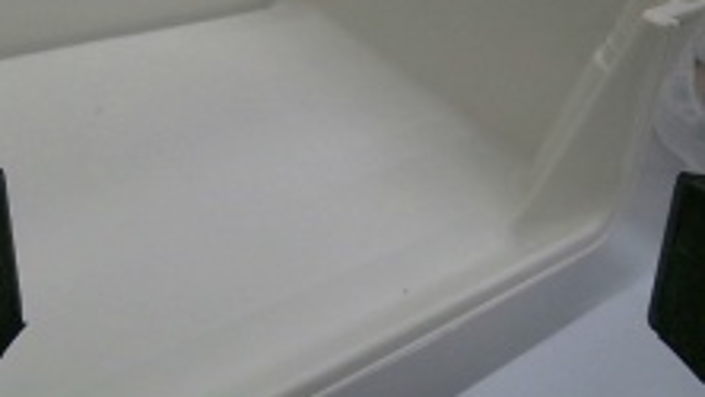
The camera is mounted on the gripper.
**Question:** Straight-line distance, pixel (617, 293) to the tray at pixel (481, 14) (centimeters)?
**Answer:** About 10.7 centimeters.

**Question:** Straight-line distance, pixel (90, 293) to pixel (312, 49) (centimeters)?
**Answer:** About 15.9 centimeters.

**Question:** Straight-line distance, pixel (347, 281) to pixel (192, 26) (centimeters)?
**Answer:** About 15.4 centimeters.

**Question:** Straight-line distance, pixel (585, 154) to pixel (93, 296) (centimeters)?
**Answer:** About 14.5 centimeters.

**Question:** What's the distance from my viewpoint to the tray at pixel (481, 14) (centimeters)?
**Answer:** About 25.6 centimeters.

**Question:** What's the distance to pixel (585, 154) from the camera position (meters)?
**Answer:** About 0.207 meters.

